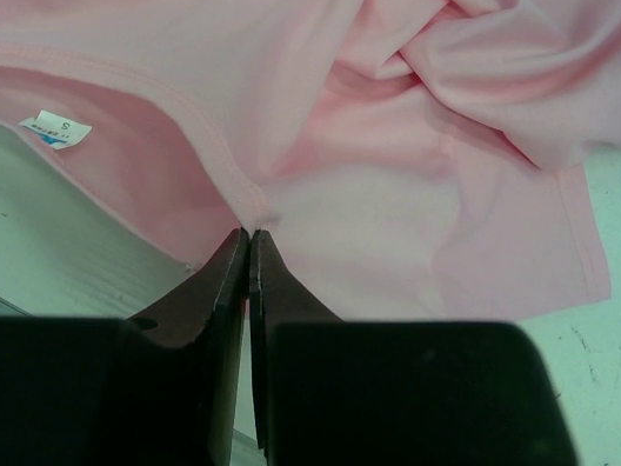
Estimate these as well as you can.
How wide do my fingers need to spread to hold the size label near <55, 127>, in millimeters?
Roughly 16 mm.
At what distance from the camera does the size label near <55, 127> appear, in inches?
Roughly 9.0 in.
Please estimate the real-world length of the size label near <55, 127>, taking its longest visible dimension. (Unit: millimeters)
Roughly 28 mm.
